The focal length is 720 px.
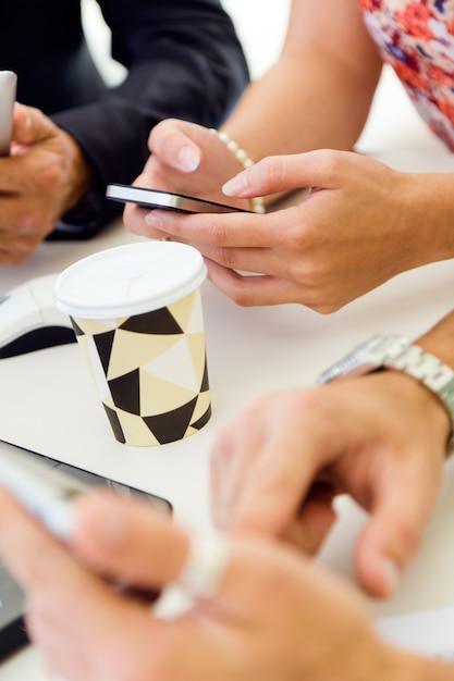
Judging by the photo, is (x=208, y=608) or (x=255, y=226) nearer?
(x=208, y=608)

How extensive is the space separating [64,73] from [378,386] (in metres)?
0.97

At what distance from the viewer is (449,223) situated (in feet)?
2.18

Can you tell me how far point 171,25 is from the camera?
1163 mm

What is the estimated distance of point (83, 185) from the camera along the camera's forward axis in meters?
0.94

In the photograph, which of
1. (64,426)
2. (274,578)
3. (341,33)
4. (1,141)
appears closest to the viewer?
(274,578)

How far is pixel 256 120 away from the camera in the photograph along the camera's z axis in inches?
34.3

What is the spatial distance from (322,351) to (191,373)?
0.48 ft

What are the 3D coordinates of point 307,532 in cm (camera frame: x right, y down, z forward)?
(4, 10, 38)

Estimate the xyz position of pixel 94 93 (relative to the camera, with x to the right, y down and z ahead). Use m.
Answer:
(-0.24, -0.44, 1.28)

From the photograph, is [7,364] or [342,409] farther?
[7,364]

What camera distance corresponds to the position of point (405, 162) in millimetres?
944

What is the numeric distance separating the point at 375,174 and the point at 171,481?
32cm

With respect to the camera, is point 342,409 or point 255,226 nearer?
point 342,409

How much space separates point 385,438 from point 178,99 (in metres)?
0.79

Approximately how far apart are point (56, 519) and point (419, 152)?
0.84 m

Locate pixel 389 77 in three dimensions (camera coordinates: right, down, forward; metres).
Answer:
(0.32, -0.52, 1.44)

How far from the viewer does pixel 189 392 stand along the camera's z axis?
21.1 inches

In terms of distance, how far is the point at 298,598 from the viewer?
0.89ft

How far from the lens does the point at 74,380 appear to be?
25.4 inches

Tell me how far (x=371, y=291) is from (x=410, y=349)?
237 millimetres

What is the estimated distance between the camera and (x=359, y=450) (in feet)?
1.26

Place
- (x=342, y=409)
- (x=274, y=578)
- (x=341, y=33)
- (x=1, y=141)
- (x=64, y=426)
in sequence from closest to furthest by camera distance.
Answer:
(x=274, y=578)
(x=342, y=409)
(x=64, y=426)
(x=1, y=141)
(x=341, y=33)
